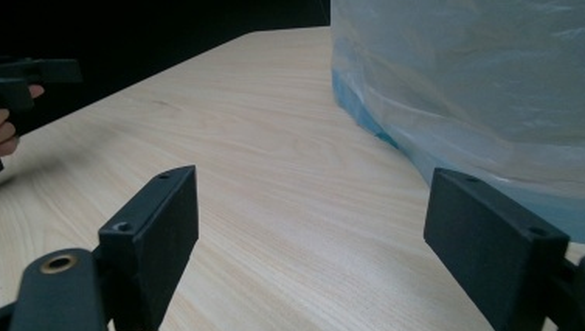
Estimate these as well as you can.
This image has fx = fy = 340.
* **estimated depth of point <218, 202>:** 9 inches
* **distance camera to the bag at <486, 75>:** 5 inches
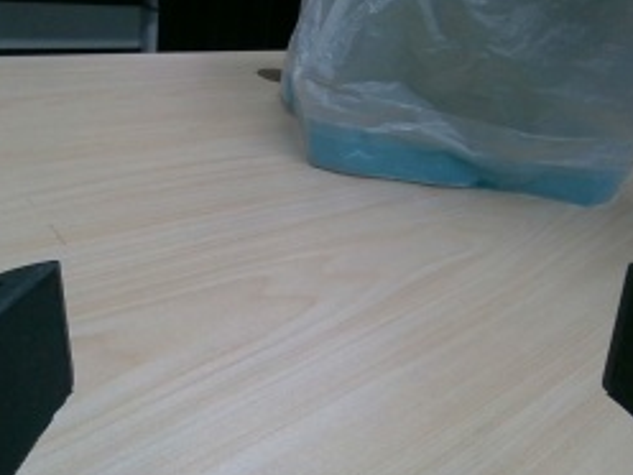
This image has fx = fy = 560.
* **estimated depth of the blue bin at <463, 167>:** 15 inches
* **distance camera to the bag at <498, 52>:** 13 inches
